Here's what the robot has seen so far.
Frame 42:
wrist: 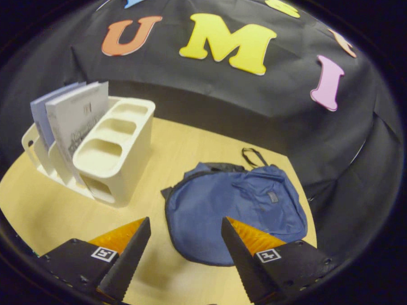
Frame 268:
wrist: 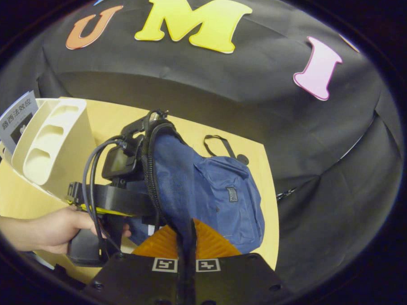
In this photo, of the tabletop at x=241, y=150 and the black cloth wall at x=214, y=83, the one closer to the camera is the black cloth wall.
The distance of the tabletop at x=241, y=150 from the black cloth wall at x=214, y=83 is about 274 mm.
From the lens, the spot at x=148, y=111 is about 479 mm away.
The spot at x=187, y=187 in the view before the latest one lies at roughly 309 mm from the camera.
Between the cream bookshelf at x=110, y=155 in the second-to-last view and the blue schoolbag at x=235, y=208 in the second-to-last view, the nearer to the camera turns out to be the cream bookshelf.
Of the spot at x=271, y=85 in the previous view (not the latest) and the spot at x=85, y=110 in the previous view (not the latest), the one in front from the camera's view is the spot at x=85, y=110 in the previous view (not the latest).
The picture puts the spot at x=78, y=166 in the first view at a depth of 153 mm.
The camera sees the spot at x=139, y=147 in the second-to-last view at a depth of 244 mm.
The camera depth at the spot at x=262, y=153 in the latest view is 542 mm.
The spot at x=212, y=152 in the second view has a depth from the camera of 454 mm.
